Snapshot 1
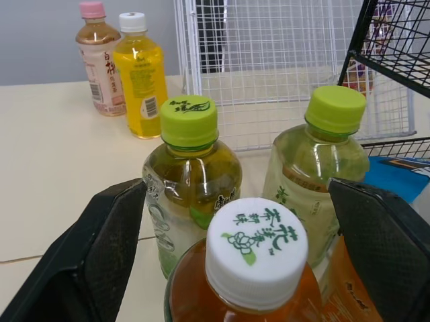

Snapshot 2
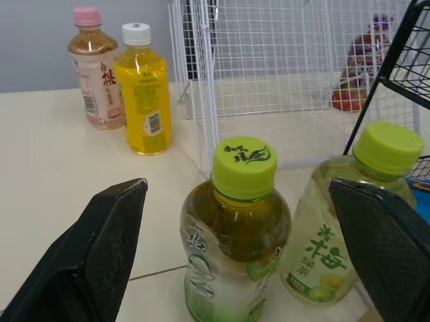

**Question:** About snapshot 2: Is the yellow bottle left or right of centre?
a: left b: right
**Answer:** a

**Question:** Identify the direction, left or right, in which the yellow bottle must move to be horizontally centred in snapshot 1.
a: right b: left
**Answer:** a

